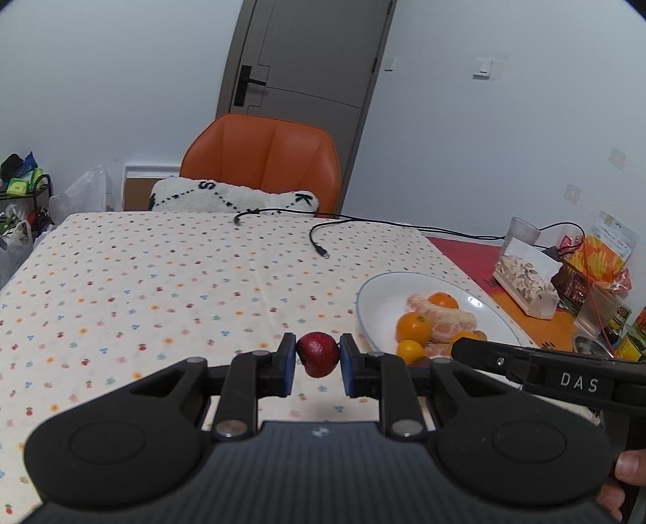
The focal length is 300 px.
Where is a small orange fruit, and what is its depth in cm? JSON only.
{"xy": [414, 326], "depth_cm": 28.7}
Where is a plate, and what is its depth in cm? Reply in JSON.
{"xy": [382, 295], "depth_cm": 34.2}
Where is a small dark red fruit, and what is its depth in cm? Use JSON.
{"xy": [317, 350], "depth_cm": 14.2}
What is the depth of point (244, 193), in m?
0.790
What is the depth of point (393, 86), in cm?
143.1
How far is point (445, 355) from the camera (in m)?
0.268
